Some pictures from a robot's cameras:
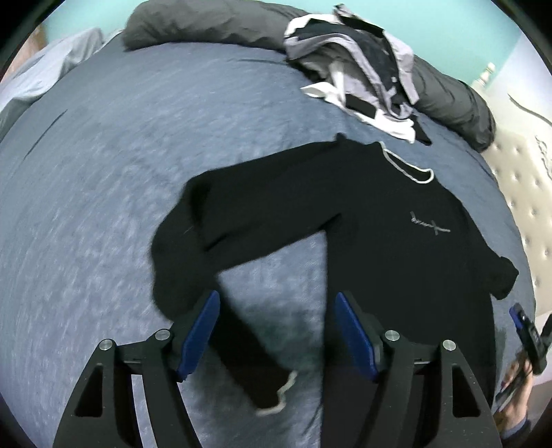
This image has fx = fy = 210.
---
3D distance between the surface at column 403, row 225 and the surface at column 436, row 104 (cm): 79
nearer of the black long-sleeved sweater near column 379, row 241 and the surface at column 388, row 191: black long-sleeved sweater near column 379, row 241
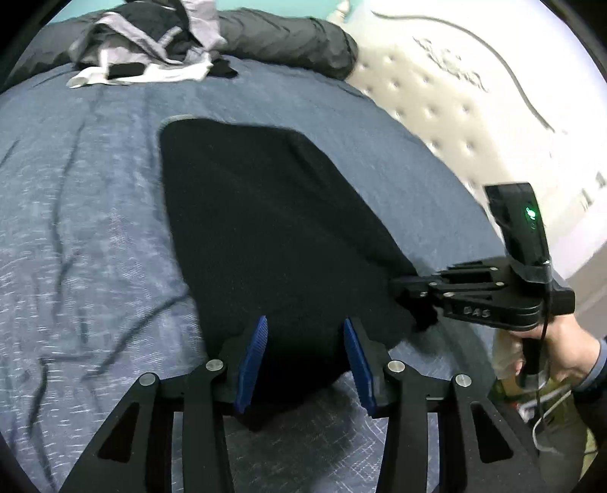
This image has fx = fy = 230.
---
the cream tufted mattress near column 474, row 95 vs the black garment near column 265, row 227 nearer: black garment
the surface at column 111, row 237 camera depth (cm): 14
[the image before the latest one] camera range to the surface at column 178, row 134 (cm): 27
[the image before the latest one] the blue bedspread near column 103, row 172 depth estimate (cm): 21
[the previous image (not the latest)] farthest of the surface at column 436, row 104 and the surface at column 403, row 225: surface at column 436, row 104
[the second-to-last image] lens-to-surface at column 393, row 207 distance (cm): 30
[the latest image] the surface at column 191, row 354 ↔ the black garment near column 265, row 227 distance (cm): 12
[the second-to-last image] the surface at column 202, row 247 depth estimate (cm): 20
